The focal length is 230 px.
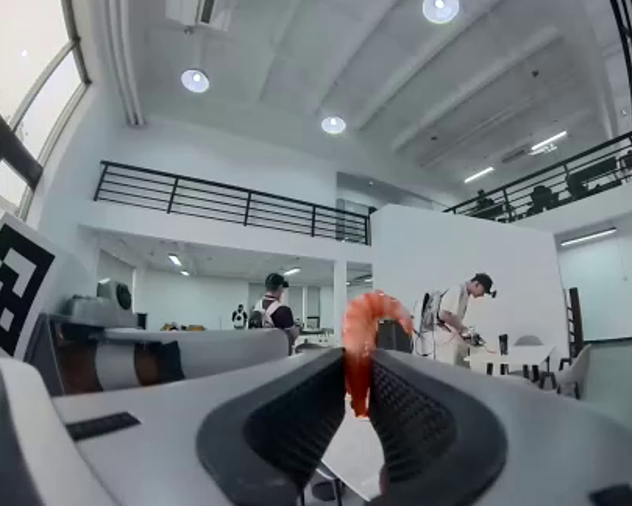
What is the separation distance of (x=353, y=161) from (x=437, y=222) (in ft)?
11.05

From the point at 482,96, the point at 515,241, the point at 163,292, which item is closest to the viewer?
the point at 515,241

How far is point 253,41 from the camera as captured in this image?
372.1cm

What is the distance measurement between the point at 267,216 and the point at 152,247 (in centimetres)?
291.6

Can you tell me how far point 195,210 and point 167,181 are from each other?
34.20 inches

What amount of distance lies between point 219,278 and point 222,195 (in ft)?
17.83

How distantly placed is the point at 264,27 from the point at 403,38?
274.5 cm

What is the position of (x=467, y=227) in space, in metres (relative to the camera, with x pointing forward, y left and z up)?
(3.342, -2.475, 0.410)

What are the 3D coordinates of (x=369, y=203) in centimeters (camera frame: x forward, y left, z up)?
(709.3, -163.1, 154.2)

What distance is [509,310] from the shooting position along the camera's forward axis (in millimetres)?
2521

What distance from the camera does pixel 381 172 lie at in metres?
6.62

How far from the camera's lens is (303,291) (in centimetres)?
1038.3

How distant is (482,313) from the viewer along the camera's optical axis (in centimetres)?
288.3

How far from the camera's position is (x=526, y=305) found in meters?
2.31

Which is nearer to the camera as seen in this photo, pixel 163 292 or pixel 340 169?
pixel 340 169

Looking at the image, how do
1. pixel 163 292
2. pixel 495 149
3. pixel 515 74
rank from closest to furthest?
pixel 515 74 → pixel 495 149 → pixel 163 292

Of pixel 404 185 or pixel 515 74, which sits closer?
pixel 515 74

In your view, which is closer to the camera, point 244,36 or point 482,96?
point 244,36

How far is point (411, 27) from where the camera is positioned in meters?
3.15

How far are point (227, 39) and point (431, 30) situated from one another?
409.0 cm

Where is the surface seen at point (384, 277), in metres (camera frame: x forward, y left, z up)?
(5.177, -1.545, -0.566)

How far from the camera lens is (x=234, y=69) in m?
4.38

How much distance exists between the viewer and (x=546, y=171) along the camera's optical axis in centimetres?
312.2
